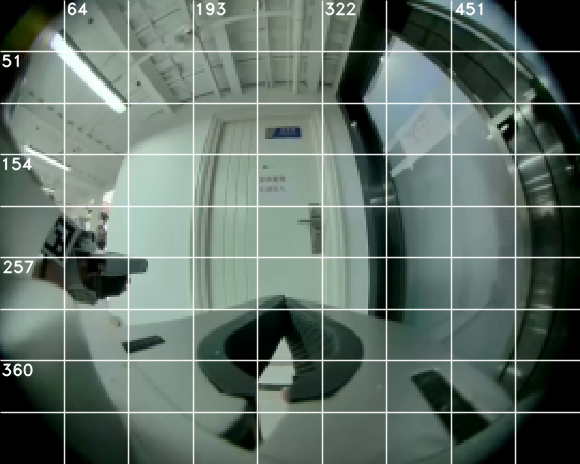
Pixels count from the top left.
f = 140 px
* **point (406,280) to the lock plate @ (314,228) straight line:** 0.671 m
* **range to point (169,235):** 0.832 m
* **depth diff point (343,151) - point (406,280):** 0.336 m
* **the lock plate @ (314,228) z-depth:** 0.903 m
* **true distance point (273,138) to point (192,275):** 1.226 m
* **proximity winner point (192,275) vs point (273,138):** point (192,275)
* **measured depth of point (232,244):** 0.879 m
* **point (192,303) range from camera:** 0.758 m
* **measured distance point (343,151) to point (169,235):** 1.508 m
